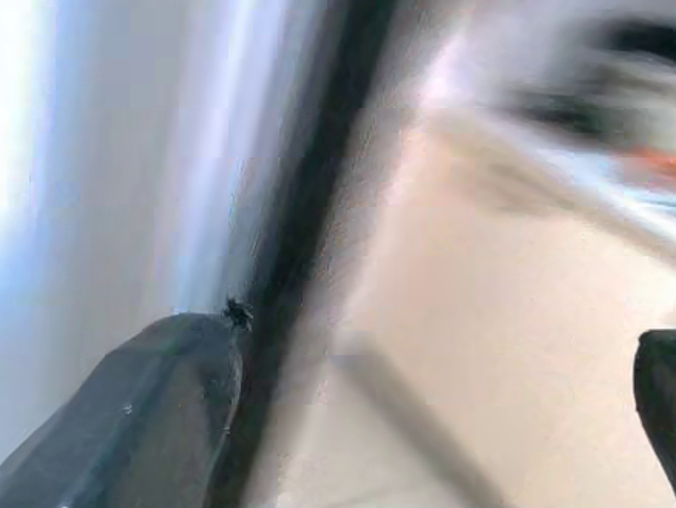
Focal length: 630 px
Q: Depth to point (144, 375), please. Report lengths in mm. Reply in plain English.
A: From the viewpoint of this photo, point (144, 375) is 72 millimetres away.
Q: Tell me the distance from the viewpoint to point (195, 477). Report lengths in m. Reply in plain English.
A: The distance from the camera to point (195, 477) is 0.081 metres.
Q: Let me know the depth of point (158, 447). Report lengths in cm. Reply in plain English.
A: From the viewpoint of this photo, point (158, 447) is 7.1 centimetres away.
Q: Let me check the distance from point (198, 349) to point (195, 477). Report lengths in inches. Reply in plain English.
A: The distance of point (198, 349) from point (195, 477) is about 0.7 inches.
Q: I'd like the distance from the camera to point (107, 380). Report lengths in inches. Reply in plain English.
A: In this image, the depth of point (107, 380) is roughly 2.8 inches.
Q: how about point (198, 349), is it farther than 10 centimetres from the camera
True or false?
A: False.
